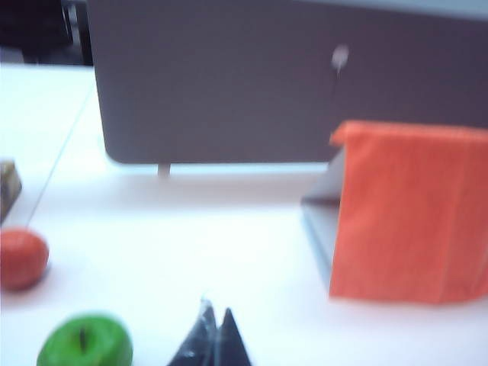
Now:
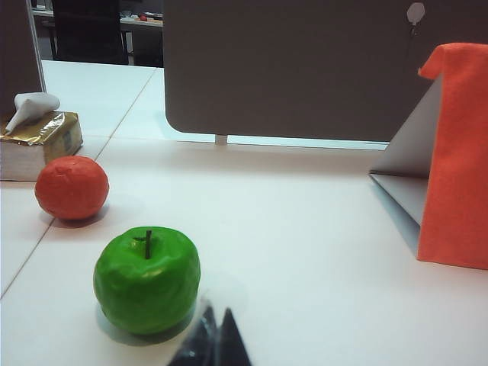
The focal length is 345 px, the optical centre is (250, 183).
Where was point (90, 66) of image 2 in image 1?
[27, 70]
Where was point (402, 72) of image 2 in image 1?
[330, 104]
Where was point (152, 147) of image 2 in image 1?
[94, 183]
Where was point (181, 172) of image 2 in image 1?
[123, 214]
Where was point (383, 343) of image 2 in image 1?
out of view
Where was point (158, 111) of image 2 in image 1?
[99, 135]
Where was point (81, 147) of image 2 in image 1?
[20, 191]
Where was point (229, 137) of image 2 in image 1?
[171, 166]
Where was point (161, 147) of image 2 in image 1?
[103, 182]
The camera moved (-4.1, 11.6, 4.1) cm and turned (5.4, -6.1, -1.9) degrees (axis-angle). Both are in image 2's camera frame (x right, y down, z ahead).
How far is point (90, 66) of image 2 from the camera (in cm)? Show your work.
Same point in image 1: (27, 70)
Lens distortion: small
Without the rotation = (27, 70) rotated by (-5.4, 6.1, 1.9) degrees = (84, 104)
Shift in y = 104 - 66 = 38 px
Pixels from centre = 104 - 183 = -79 px
Depth = (focal length · move down - pixels from centre · move ahead) / shift = (345 · 11.6 - (-79) · 4.1) / 38 = (4002 - (-323.9)) / 38 = 4325.9 / 38 = 113.8 cm
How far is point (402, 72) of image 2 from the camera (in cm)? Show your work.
Same point in image 1: (330, 104)
Lens distortion: small
Without the rotation = (330, 104) rotated by (-5.4, 6.1, 1.9) degrees = (370, 139)
Shift in y = 139 - 72 = 67 px
Pixels from centre = 139 - 183 = -44 px
Depth = (focal length · move down - pixels from centre · move ahead) / shift = (345 · 11.6 - (-44) · 4.1) / 67 = (4002 - (-180.4)) / 67 = 4182.4 / 67 = 62.4 cm
